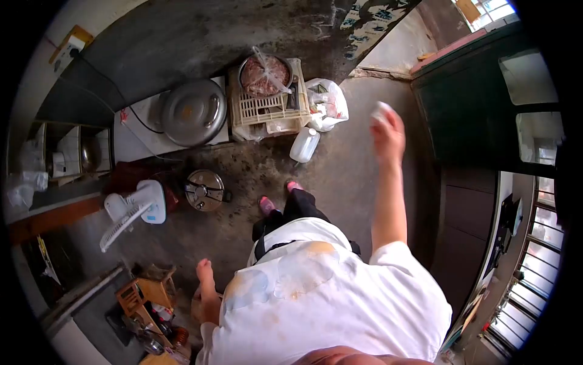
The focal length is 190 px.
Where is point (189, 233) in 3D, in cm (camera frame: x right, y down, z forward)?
(-75.1, 39.7, 127.9)

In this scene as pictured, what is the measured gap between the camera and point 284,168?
1.28 m

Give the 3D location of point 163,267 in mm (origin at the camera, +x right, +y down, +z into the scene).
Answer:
(-1084, 751, 1267)

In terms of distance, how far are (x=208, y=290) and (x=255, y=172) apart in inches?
36.70

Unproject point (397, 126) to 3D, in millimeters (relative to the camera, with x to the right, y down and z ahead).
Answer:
(258, -130, 355)

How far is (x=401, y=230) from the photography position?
36.2cm

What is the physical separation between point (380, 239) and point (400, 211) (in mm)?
80

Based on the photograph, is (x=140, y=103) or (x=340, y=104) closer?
(x=140, y=103)

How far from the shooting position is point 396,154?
0.37 meters

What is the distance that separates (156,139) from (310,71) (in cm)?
90.9

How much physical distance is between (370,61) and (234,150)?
4.269 ft

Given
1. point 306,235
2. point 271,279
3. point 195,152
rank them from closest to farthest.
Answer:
point 271,279 < point 306,235 < point 195,152

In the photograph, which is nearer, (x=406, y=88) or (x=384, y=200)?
(x=384, y=200)

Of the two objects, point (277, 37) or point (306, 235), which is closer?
point (306, 235)

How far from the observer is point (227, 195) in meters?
1.10

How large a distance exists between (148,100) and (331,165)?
1.23m

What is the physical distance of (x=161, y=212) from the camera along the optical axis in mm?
944

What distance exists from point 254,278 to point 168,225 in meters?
1.39

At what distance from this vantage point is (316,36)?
576 millimetres

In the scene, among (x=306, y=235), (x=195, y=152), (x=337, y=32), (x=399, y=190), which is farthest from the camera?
(x=195, y=152)

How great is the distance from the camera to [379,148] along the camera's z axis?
388 millimetres

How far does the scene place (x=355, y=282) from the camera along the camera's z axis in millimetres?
213

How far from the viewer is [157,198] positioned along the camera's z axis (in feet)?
2.98
